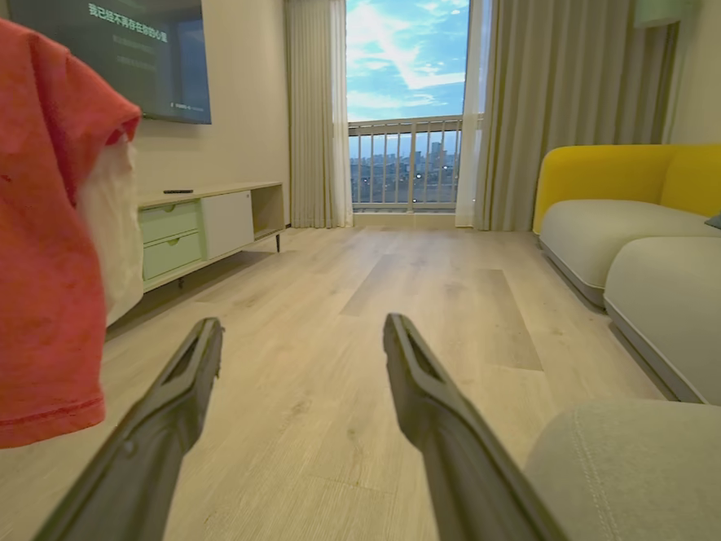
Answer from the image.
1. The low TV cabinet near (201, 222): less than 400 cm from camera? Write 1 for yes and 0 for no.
1
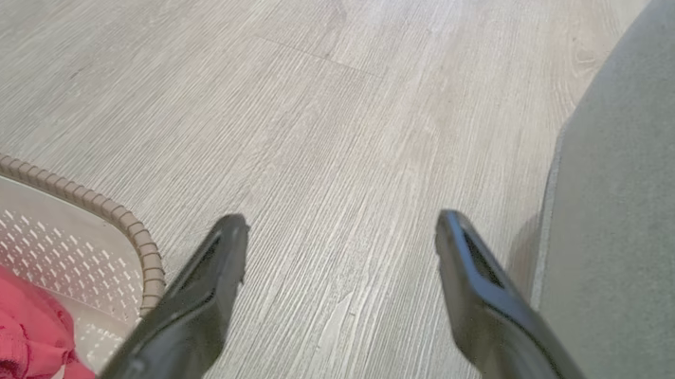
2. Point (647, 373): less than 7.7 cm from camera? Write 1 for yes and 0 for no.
0
